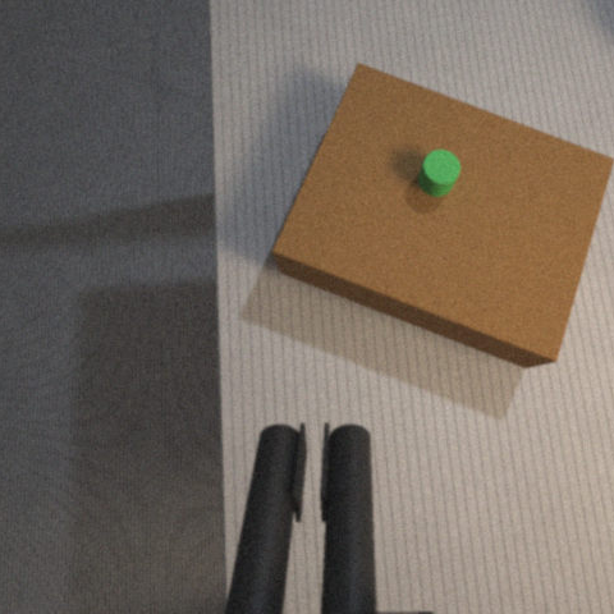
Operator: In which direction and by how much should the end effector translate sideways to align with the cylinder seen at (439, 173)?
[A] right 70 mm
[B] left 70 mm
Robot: A
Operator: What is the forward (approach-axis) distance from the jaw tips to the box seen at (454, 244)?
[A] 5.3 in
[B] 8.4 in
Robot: B
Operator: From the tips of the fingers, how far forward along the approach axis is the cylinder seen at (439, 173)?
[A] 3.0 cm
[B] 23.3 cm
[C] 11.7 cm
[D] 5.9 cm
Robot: B
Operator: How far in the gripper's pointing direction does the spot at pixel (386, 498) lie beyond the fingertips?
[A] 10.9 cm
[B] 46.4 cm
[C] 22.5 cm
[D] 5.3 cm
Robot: A
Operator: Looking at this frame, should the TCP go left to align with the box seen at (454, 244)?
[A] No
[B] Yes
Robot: A
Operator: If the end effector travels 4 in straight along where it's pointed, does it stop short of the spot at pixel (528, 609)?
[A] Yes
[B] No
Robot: B
